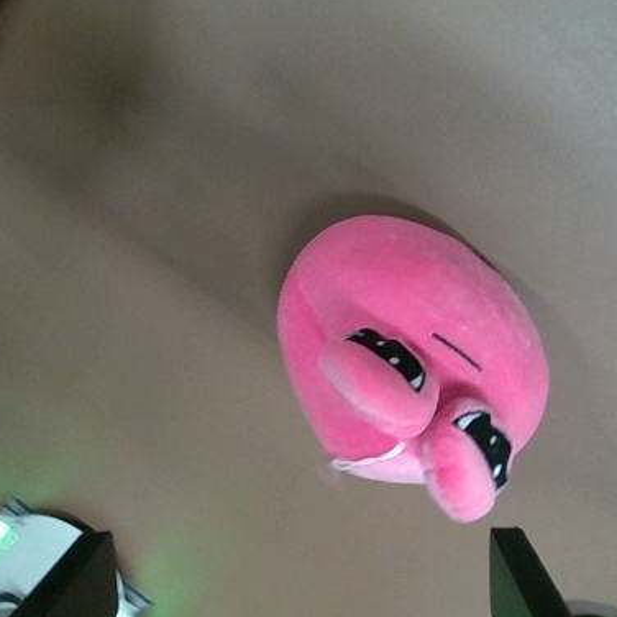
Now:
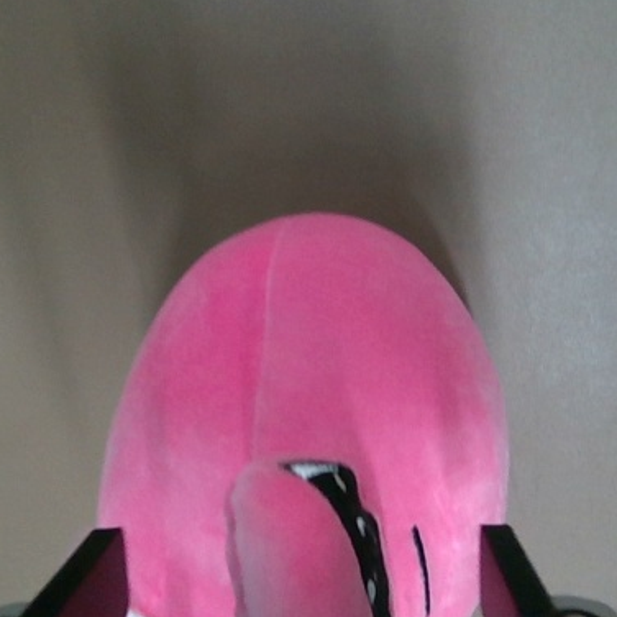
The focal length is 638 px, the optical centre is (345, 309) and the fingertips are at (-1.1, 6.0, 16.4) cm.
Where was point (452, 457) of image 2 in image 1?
[428, 292]
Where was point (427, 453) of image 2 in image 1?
[412, 299]
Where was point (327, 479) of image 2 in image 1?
[354, 336]
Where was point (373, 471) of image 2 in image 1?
[392, 324]
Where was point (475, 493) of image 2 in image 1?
[457, 299]
